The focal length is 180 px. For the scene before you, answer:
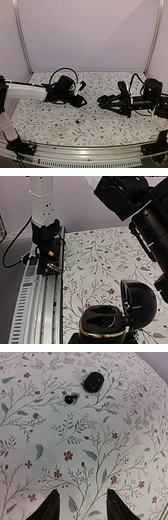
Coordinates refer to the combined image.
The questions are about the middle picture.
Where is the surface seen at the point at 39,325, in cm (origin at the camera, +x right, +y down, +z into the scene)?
(-11.2, 16.1, 40.7)

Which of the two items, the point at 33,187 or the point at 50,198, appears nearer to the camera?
the point at 33,187

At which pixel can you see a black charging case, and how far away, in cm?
(100, 330), 7.0 cm

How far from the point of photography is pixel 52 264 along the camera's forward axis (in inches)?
22.02

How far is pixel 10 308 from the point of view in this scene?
455 mm

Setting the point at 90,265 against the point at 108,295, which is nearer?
the point at 108,295

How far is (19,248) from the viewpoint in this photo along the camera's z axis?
2.260ft

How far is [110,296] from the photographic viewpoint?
0.46 meters

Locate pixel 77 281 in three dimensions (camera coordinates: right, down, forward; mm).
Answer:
(-18, 61, 516)

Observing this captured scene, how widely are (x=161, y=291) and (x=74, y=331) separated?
22.8 cm

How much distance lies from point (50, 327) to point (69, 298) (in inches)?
3.84

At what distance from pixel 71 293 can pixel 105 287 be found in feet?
0.31

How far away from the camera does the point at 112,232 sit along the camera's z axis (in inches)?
27.96

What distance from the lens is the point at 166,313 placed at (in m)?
0.39

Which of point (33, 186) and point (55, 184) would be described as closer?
point (33, 186)

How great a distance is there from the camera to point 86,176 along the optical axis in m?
0.28

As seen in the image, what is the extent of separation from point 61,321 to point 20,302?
5.38 inches

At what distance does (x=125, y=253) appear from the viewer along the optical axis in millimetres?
591
